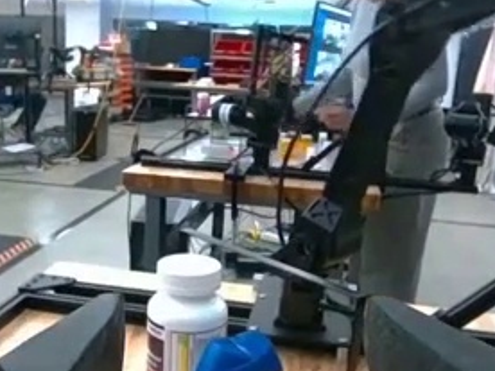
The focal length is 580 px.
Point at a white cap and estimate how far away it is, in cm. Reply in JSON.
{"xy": [189, 273], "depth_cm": 44.3}
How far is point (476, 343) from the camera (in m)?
0.084
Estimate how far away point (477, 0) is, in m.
0.518
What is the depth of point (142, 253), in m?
2.124
